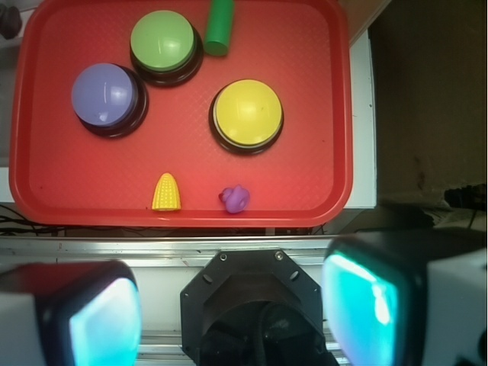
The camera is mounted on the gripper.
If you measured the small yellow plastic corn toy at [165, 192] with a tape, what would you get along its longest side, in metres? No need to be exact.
0.04
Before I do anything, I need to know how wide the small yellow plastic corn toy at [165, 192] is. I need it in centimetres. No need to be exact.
3
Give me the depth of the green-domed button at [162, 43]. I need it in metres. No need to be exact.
0.27
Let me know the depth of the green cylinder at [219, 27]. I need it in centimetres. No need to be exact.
28
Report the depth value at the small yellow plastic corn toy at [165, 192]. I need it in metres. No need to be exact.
0.27
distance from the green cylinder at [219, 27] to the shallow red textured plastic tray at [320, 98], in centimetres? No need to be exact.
15
